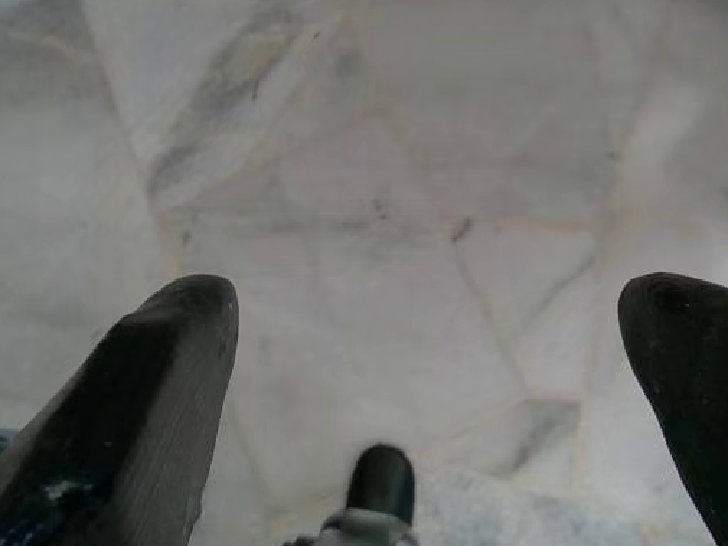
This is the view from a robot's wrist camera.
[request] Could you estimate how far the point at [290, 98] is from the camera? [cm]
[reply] 71.2 centimeters or so.
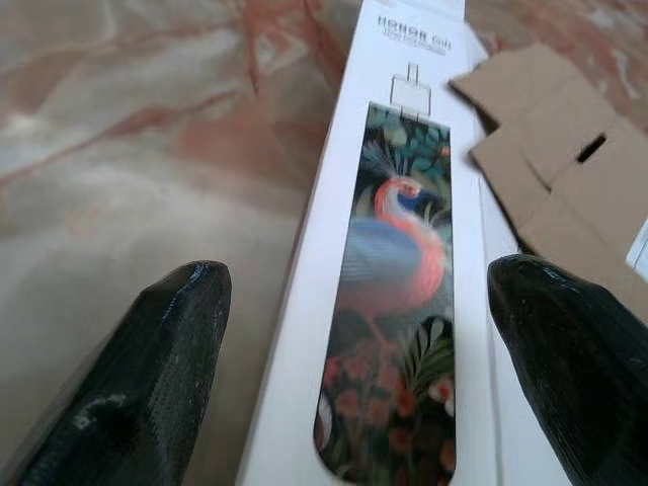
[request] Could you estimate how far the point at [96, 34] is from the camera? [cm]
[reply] 19.4 centimeters or so.
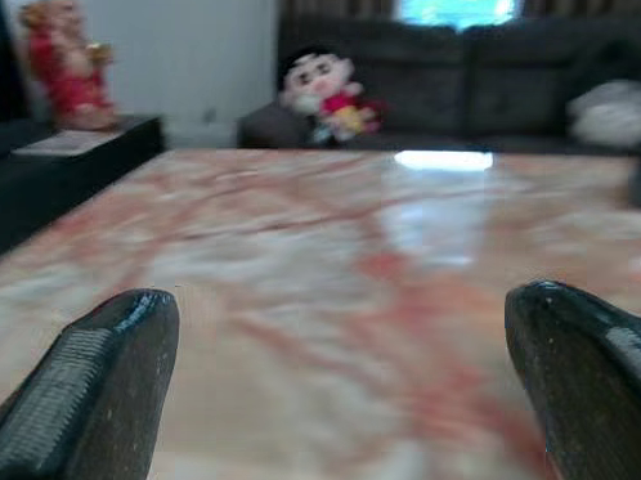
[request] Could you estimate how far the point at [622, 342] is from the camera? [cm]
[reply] 7.3 centimeters or so.
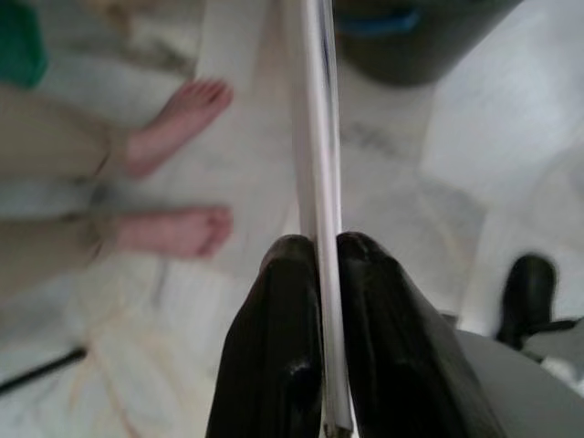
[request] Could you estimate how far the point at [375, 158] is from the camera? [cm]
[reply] 64.7 centimeters or so.
